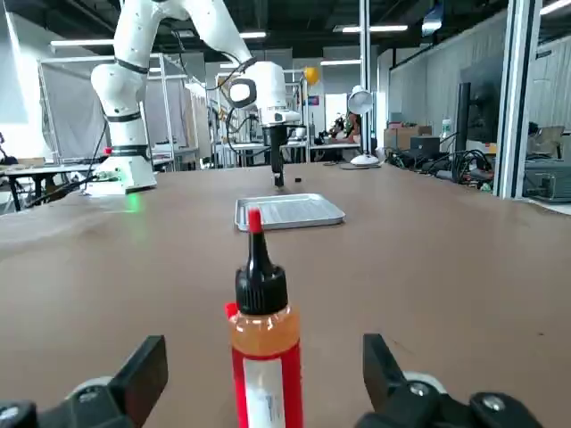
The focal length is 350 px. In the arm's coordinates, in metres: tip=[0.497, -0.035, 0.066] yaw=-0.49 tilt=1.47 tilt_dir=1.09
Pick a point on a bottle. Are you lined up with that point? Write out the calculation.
Bottle: pixel (264, 325)
Spot straight below the gripper: (267, 336)
Gap right in the picture ≈ 0.000 m
Gap up in the picture ≈ -0.009 m (as if seen from straight overhead; perspective puts the point's pixel above the landing spot)
Picture right, in the arm's axes = (cos(yaw), sin(yaw)) = (cos(-0.49), sin(-0.49)) = (0.882, -0.471)
Picture up, in the arm's axes = (-sin(yaw), cos(yaw)) = (0.471, 0.882)
Move = gap right * picture right + gap up * picture up = 0.000 * (0.882, -0.471) + (-0.009) * (0.471, 0.882) = (-0.004, -0.008) m
New position = tip + move = (0.497, -0.035) + (-0.004, -0.008) = (0.493, -0.043) m
Distance to move = sqrt((-0.004)^2 + (-0.008)^2) = 0.009 m
Lined up (within 0.02 m)? 0.009 < 0.02, so yes
